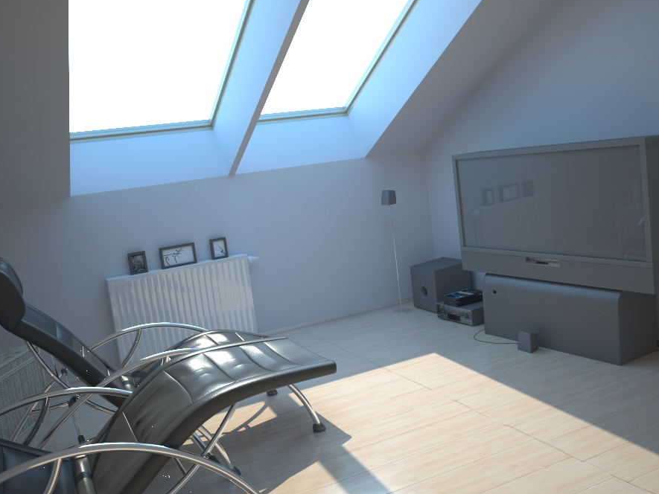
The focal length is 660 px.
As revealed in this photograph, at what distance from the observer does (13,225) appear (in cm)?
506

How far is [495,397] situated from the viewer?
404 centimetres

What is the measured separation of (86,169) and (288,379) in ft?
11.2

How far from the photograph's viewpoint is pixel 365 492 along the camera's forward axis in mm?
3110

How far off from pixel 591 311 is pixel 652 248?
622 millimetres

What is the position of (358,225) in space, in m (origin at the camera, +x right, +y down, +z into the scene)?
(0.28, -0.21, 6.40)

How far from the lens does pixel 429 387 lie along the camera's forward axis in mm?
4337

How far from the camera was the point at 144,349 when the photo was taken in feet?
17.9

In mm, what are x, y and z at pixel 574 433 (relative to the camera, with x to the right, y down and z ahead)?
(1267, 965, 3463)

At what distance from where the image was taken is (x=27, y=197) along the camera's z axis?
16.5 feet

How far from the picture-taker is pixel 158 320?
549 cm

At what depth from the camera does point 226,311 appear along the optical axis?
5.75 metres

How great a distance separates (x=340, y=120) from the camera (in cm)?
649

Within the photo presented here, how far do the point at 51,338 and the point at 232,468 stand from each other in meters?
1.13

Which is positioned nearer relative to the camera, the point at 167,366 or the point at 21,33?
the point at 167,366

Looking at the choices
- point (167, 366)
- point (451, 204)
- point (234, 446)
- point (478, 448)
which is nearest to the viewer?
point (167, 366)

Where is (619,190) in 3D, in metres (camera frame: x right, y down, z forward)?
(1.80, -0.36, 4.16)

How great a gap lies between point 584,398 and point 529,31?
2.84 m

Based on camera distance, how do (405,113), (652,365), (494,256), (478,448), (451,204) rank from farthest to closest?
(451,204), (405,113), (494,256), (652,365), (478,448)

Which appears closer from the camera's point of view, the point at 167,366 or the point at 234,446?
the point at 167,366

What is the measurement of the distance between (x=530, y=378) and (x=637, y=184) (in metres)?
1.37

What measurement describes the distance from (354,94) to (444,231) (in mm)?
1609

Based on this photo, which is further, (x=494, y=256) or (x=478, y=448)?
(x=494, y=256)
